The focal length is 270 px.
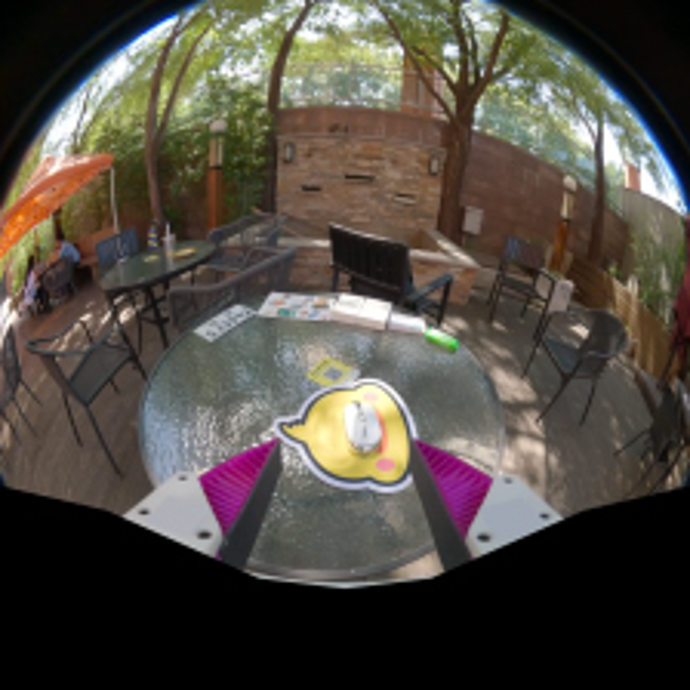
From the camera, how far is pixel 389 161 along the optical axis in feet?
11.049

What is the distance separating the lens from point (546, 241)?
3840mm

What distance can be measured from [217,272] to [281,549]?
6.922 ft

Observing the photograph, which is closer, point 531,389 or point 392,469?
point 392,469

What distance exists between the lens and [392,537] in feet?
0.959

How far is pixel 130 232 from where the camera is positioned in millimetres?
1709

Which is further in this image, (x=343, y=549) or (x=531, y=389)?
(x=531, y=389)

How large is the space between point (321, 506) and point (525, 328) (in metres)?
2.869

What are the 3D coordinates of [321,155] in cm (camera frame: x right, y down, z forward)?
(-36.0, -287.8, 336.6)

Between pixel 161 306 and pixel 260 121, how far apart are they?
287.7 cm

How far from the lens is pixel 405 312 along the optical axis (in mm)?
786

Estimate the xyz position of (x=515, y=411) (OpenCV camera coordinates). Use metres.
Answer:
(1.101, 0.434, 1.447)

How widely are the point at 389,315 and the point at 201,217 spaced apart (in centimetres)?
441.8

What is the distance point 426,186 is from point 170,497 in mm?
4503

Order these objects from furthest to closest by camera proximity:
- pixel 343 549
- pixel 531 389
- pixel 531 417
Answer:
pixel 531 389
pixel 531 417
pixel 343 549

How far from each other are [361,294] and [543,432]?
1439 mm

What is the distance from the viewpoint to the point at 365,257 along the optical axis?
1238 millimetres

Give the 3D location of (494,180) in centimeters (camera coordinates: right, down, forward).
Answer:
(252.6, -277.9, 339.1)

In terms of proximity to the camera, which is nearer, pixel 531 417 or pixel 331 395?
pixel 331 395

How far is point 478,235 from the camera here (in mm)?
4019

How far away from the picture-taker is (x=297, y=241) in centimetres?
250.2

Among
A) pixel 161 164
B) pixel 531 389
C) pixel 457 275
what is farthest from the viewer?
pixel 161 164

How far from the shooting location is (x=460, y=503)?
3.37 inches
